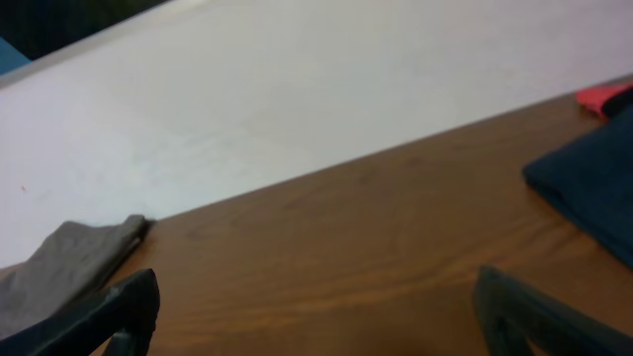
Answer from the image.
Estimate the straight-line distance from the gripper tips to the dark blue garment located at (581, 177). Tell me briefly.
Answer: About 370mm from the dark blue garment located at (581, 177).
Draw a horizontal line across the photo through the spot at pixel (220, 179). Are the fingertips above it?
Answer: No.
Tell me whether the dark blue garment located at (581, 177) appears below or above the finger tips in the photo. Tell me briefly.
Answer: In the photo, the dark blue garment located at (581, 177) is above the finger tips.
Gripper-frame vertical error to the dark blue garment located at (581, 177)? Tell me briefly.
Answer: It's 68mm down.
